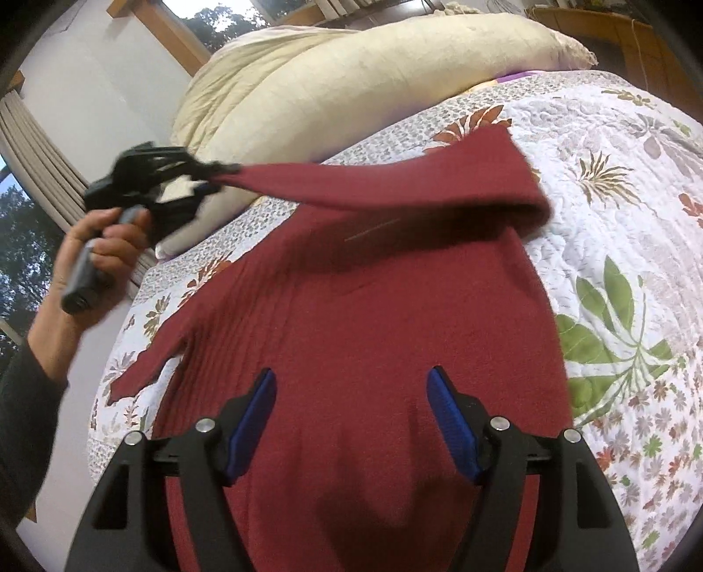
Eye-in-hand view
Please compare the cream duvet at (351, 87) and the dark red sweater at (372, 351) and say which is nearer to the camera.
dark red sweater
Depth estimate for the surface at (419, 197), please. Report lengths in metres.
0.217
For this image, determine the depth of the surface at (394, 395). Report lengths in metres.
0.171
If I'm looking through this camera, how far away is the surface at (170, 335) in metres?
0.433
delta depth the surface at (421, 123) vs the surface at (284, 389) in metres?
0.223
